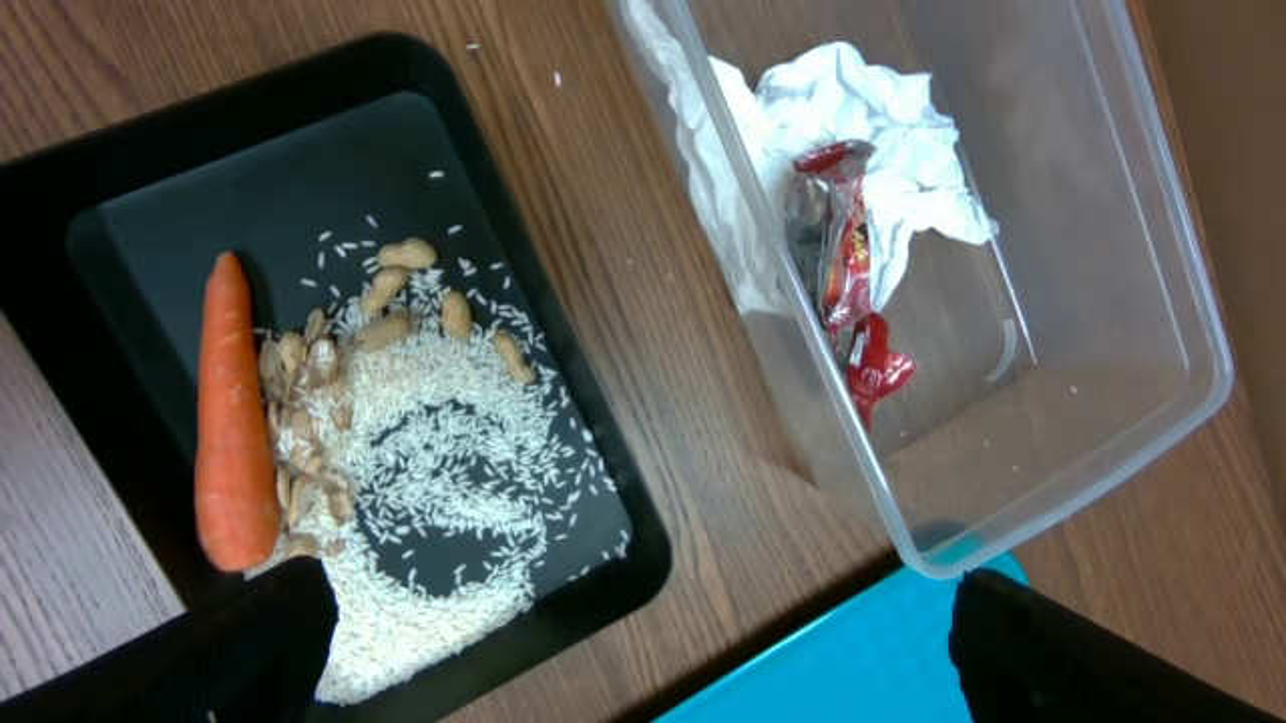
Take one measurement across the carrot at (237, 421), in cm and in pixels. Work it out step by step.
Physical span ≈ 13.1 cm
Endpoints: (237, 262), (237, 569)
Span in the image = 569 - 262 = 307 px
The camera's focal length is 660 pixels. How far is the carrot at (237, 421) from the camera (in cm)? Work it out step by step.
Depth = focal length × physical span / span in the image = 660 × 13.1 / 307 = 28.2 cm
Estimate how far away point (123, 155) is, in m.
0.256
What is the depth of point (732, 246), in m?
0.327
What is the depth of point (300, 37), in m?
0.291
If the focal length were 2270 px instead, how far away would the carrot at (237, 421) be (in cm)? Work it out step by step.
Depth = focal length × physical span / span in the image = 2270 × 13.1 / 307 = 96.9 cm
